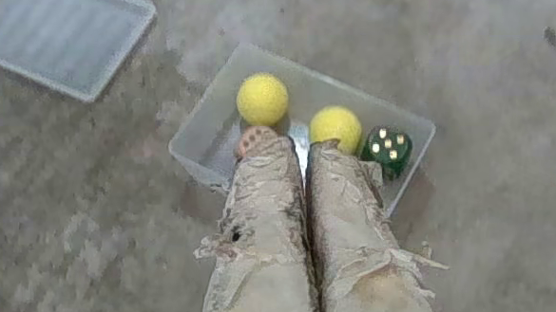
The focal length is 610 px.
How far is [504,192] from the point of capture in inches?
30.08

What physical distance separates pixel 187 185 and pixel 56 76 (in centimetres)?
27.5

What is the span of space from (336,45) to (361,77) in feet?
0.207

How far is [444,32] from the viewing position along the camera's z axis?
88.1cm

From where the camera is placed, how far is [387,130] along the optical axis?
74.9 centimetres

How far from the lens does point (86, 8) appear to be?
938 mm

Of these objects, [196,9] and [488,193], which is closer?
[488,193]

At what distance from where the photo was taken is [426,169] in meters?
0.781

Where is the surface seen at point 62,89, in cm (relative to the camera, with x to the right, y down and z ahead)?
(-31.2, -9.4, 86.5)

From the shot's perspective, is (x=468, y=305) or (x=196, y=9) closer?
(x=468, y=305)

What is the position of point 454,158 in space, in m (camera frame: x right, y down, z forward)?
(0.222, 0.006, 0.787)

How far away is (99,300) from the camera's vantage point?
71.8 centimetres

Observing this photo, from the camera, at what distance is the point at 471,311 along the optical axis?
697 millimetres

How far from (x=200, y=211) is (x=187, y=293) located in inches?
4.26

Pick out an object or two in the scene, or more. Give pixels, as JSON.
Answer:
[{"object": "clear box", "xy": [208, 137]}]

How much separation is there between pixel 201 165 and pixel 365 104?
223 mm

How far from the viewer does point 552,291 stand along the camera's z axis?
706mm
